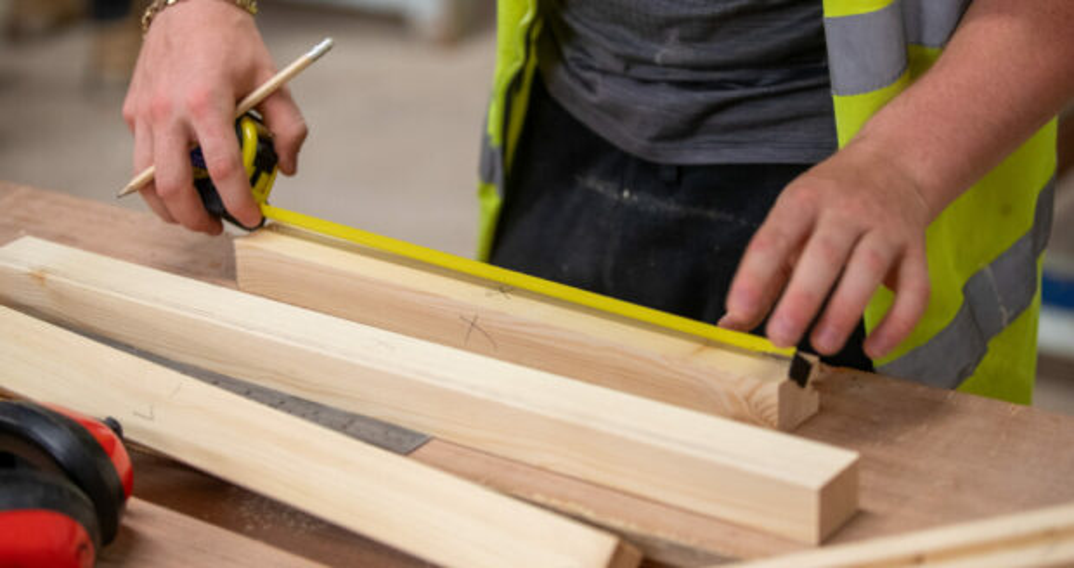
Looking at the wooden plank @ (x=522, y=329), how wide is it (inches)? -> Roughly 1.5 inches.
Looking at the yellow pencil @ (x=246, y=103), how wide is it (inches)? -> Roughly 0.3 inches.
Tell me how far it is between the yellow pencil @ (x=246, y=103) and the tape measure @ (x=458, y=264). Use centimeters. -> Roughly 19.7 centimeters.
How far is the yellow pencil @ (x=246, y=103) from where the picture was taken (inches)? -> Roughly 45.1 inches.
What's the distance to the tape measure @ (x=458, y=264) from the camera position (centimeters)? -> Roughly 105.0 centimeters.
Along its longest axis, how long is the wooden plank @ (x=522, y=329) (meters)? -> Roughly 0.338 meters.
